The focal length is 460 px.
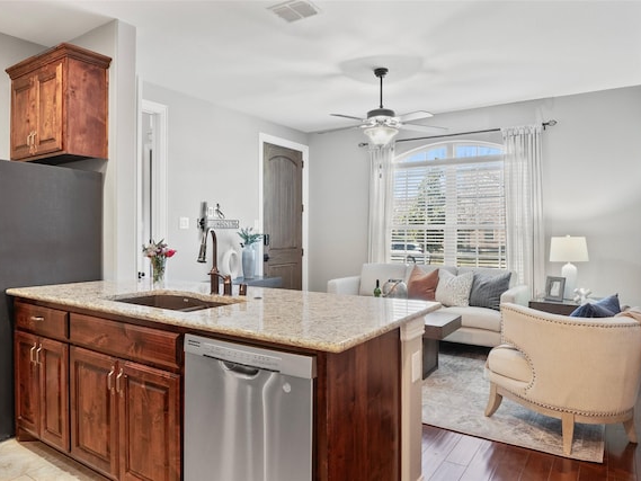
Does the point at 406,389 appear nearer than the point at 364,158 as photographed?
Yes

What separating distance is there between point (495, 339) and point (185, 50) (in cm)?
375

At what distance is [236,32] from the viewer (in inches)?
131

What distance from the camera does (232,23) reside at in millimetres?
3194

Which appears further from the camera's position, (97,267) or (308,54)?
(308,54)

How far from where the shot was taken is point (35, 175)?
2.76 meters

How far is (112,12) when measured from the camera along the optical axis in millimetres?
3034

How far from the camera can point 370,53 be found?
3.72 m

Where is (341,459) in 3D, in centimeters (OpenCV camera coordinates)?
(7, 74, 158)

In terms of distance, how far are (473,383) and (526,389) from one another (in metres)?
1.04

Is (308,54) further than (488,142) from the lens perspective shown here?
No

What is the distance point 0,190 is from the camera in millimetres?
2602

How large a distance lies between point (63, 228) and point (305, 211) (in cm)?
409

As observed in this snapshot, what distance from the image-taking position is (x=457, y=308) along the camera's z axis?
15.7ft

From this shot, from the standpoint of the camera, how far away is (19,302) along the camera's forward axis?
2.64m

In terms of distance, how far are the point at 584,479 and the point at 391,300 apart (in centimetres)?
132

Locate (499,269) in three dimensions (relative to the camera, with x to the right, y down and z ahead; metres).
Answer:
(1.96, 0.32, 5.10)

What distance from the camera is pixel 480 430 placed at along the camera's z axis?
290 centimetres

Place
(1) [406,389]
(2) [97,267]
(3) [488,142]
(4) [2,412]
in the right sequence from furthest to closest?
1. (3) [488,142]
2. (2) [97,267]
3. (4) [2,412]
4. (1) [406,389]

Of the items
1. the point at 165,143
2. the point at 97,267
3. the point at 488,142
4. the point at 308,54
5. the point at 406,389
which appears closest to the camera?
the point at 406,389

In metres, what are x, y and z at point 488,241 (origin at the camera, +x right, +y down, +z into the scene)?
(1.96, 0.01, 5.45)

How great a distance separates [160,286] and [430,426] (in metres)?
1.93

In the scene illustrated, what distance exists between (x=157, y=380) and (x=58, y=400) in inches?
33.7
